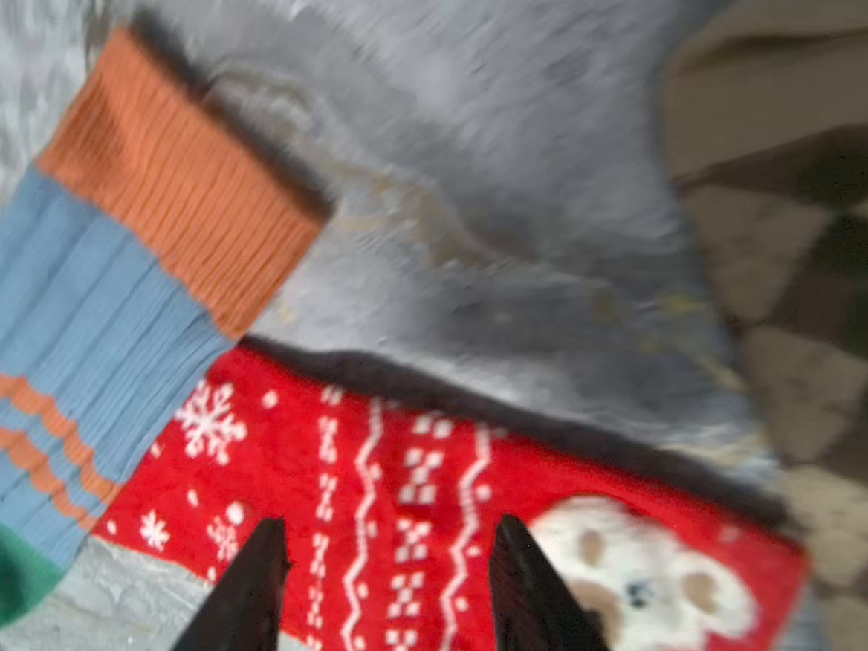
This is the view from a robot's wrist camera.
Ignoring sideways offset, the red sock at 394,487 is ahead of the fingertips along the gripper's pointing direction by 3 centimeters.
